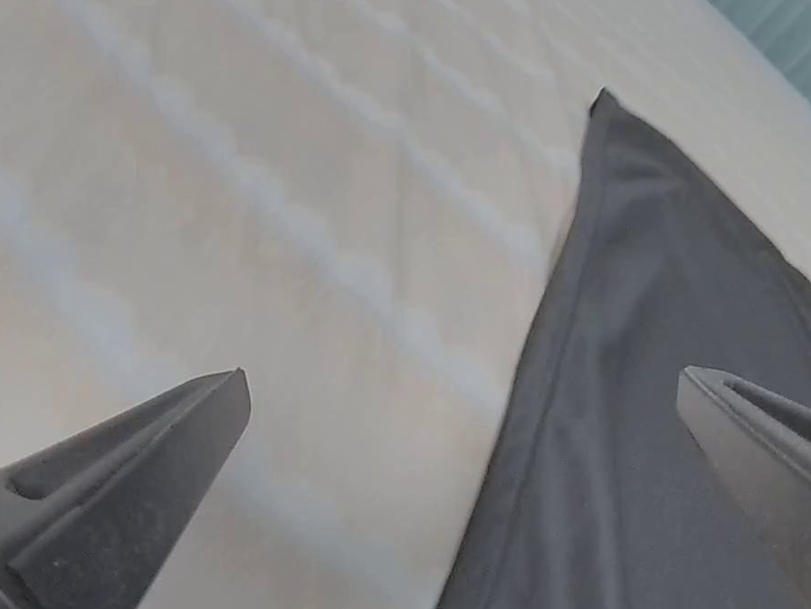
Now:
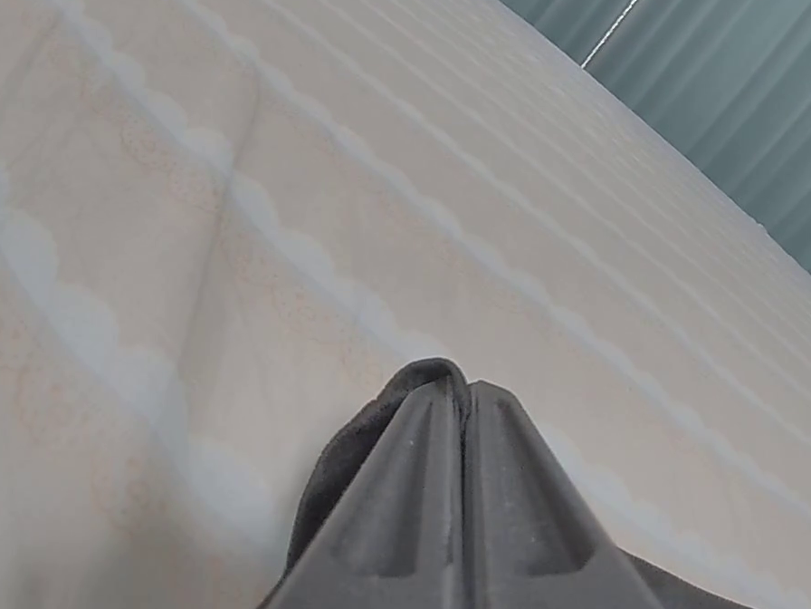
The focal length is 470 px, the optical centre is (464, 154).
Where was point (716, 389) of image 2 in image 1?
[739, 151]
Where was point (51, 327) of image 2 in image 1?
[518, 60]
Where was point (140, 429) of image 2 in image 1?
[552, 88]
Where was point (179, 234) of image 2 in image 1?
[532, 38]
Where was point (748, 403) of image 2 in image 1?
[759, 166]
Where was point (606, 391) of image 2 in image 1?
[682, 125]
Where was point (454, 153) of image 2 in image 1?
[602, 16]
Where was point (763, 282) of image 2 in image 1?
[792, 128]
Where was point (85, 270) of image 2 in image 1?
[515, 46]
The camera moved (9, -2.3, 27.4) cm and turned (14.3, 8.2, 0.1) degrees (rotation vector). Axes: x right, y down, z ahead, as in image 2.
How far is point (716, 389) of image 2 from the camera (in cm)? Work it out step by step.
Same point in image 1: (739, 151)
Lens distortion: too large to triangulate
Depth ≈ 26.1 cm
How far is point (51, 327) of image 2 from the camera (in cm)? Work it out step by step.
Same point in image 1: (518, 60)
Lens distortion: too large to triangulate
Depth ≈ 8.7 cm
